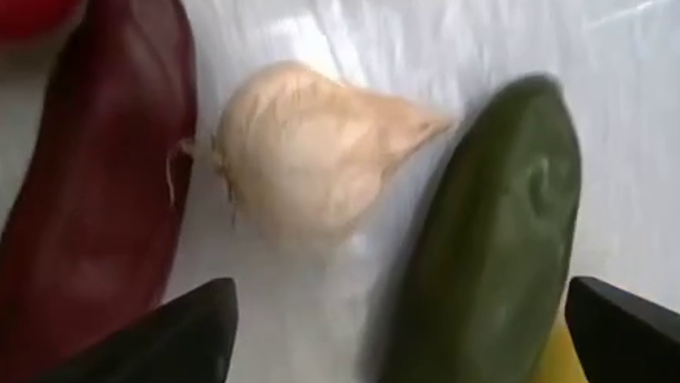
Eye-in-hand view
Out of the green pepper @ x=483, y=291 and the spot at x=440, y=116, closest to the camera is the green pepper @ x=483, y=291.
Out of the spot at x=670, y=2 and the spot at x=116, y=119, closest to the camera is the spot at x=116, y=119.
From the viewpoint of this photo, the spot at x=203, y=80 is 16 centimetres away.
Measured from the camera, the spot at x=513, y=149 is 15 centimetres away.
